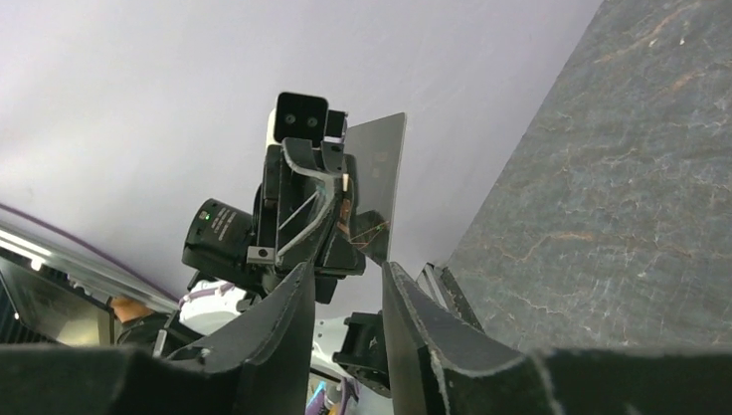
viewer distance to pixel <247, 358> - 7 cm
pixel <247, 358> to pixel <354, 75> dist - 71 cm
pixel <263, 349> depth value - 7 cm
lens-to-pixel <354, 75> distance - 74 cm
